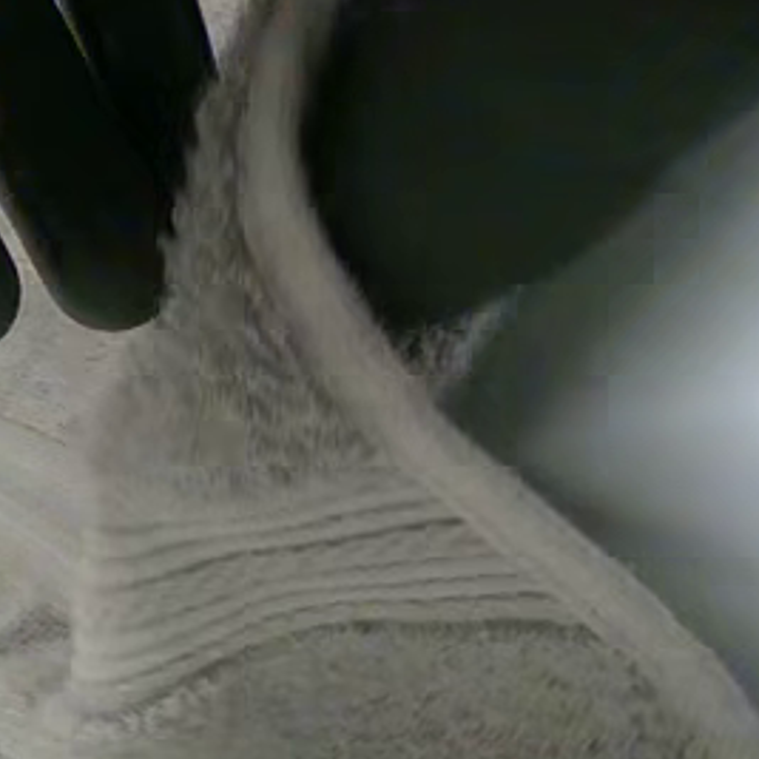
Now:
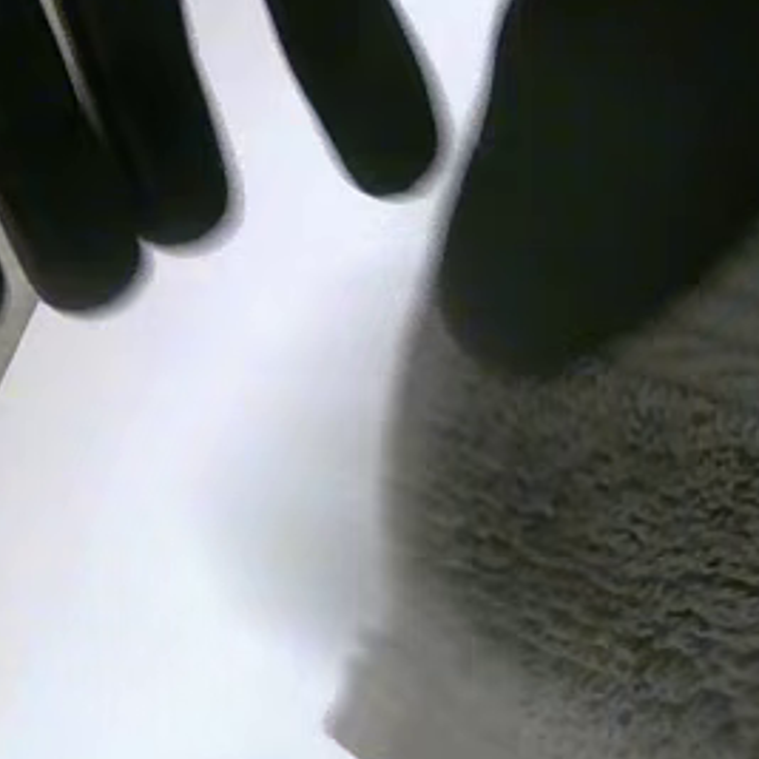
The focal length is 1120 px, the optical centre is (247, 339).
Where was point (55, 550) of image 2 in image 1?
out of view
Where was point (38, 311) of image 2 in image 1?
out of view
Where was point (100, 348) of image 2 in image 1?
out of view
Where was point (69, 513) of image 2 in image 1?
out of view
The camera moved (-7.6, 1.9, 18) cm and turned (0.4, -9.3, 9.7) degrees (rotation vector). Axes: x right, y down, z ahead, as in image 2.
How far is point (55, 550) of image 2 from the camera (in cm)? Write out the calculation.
In image 1: out of view, so can't triangulate
Depth by eye ~ 41.1 cm
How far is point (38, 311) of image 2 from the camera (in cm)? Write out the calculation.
In image 1: out of view, so can't triangulate
Depth by eye ~ 51.4 cm
